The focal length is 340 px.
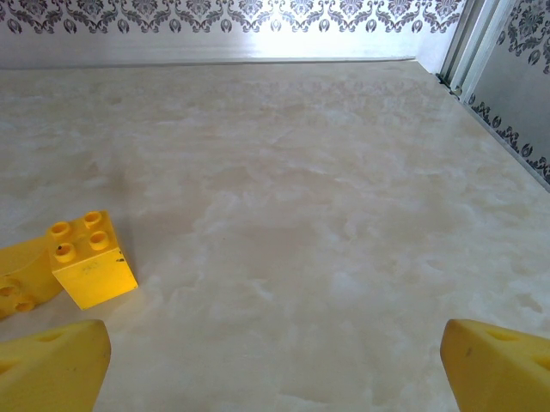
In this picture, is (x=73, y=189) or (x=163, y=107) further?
(x=163, y=107)

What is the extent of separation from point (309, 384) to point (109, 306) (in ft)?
0.385

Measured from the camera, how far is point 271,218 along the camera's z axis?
0.241 m

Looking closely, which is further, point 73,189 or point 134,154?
point 134,154

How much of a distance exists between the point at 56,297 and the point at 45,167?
131 mm

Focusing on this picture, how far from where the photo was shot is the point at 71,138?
0.991 feet

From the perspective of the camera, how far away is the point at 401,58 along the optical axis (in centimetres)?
45.2

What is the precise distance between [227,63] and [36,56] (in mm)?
228

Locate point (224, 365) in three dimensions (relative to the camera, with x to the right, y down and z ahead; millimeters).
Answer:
(-25, 78, 169)

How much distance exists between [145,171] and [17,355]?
8.58 inches

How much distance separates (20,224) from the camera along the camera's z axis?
0.229m

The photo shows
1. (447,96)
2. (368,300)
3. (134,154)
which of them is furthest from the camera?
(447,96)

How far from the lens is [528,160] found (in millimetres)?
372

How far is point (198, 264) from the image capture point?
0.212 m

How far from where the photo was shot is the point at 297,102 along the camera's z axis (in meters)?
0.361

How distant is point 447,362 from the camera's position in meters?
0.092

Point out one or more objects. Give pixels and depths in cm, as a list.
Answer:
- yellow brick (93, 271): 17.2 cm

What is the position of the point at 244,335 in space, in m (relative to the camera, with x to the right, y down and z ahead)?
(-0.016, 0.067, 0.181)
